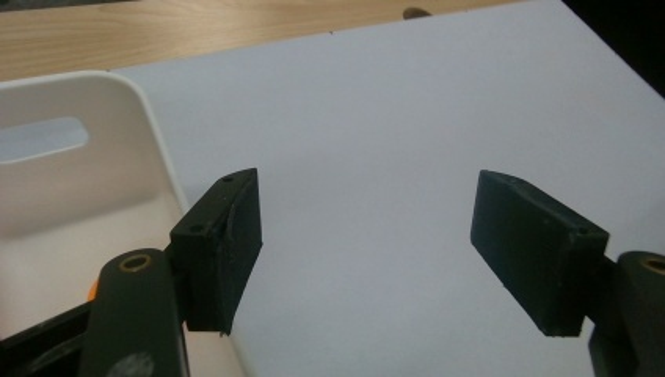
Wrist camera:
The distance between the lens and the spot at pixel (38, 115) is 15 cm.
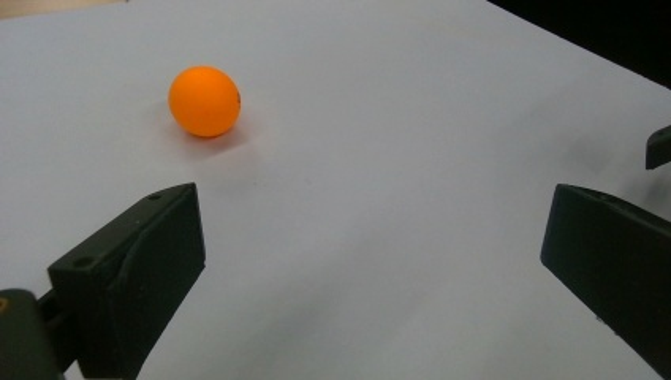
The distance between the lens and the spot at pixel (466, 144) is 25 cm.
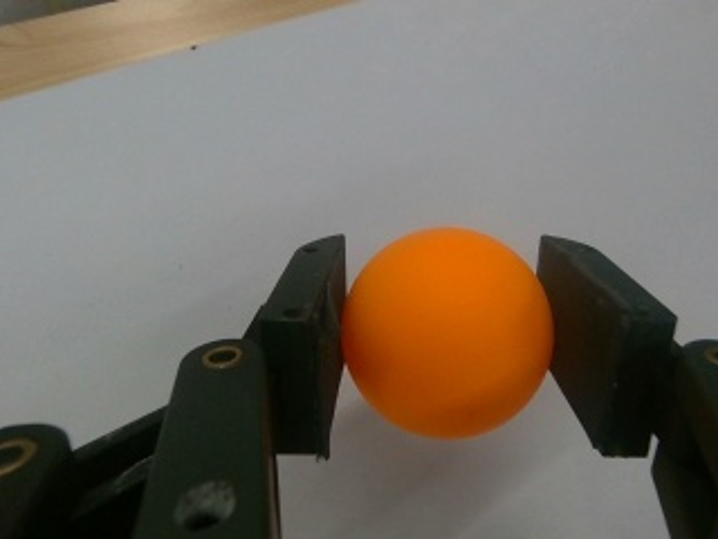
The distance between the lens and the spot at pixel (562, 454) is 13 cm.
